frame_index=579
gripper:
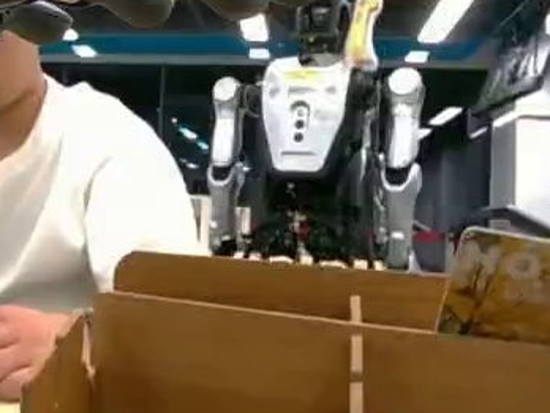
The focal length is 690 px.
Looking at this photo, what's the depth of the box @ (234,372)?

24 centimeters

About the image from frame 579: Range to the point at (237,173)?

225 centimeters

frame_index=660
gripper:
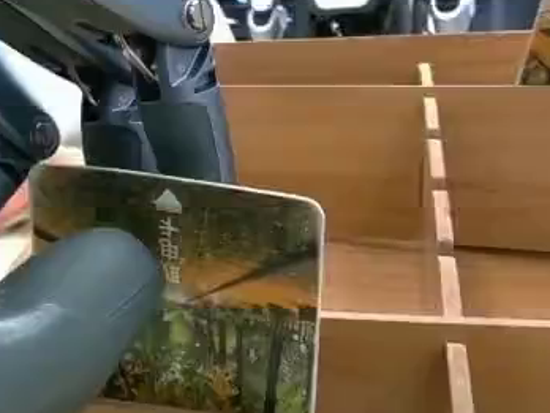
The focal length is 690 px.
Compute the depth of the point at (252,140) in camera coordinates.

23 centimeters

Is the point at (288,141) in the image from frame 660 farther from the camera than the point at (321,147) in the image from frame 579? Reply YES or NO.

NO

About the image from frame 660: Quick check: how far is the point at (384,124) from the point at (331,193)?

3 centimeters

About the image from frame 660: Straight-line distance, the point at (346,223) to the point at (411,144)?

3 centimeters

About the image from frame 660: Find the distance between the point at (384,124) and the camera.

22 centimeters

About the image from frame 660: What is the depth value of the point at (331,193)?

23 centimeters

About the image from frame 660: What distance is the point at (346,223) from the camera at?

23 centimeters

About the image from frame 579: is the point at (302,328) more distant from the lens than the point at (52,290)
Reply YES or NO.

NO

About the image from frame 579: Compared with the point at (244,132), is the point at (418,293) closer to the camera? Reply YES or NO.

YES

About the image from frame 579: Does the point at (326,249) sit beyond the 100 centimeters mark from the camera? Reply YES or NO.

YES

